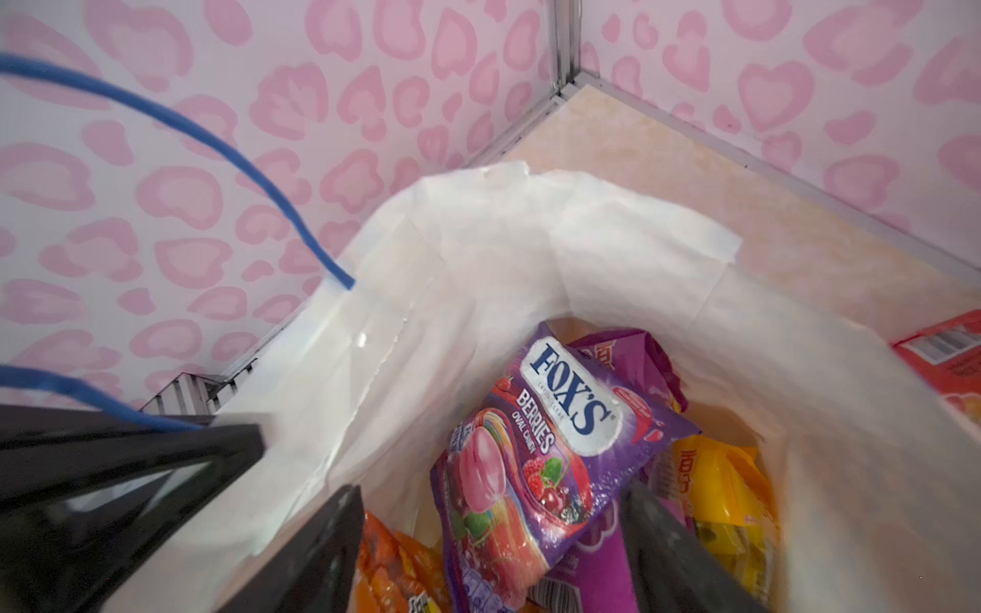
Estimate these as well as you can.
Operator: If this image were rotated 180 degrees, on which side of the purple candy packet near (567, 428) would the yellow packet near (723, 488) be, right or left?
Robot: left
Operator: To widen the gap between the yellow packet near (723, 488) and the purple candy packet near (567, 428) by moving only the purple candy packet near (567, 428), should it be shoved left or right in the image?
Robot: left
